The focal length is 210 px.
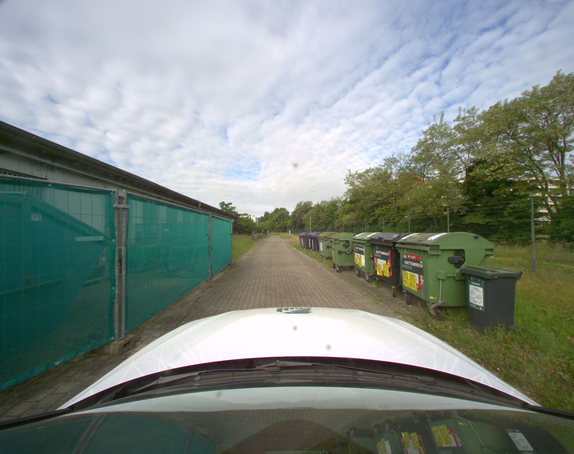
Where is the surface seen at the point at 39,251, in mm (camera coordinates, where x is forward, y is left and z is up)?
(2046, 2393, -244)

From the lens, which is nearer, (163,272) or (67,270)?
(67,270)

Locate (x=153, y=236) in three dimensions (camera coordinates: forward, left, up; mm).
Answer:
(3412, 2184, -167)

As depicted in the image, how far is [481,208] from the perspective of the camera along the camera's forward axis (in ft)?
65.8

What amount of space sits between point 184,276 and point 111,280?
1.87 metres

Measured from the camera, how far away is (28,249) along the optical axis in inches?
78.4

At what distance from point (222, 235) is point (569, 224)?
835 inches

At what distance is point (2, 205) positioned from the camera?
186 cm

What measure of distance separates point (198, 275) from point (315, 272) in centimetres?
406

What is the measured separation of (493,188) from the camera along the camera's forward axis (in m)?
19.6

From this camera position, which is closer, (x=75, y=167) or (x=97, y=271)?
(x=97, y=271)

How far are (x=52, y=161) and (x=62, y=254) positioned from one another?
691cm

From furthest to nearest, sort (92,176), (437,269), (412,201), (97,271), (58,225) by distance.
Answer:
(412,201) → (92,176) → (437,269) → (97,271) → (58,225)

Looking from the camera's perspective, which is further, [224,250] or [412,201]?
[412,201]

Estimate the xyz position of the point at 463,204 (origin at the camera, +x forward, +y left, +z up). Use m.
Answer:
(20.89, -16.75, 2.07)

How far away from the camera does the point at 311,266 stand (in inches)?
364

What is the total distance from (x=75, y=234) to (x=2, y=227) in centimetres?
50

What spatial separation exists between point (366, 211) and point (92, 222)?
44678mm

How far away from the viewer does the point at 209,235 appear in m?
6.18

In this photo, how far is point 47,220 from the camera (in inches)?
83.5

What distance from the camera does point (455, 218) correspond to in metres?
23.9

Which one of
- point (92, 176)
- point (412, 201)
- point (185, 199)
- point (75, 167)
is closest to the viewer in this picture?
point (75, 167)

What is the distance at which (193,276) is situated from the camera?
4.92 meters
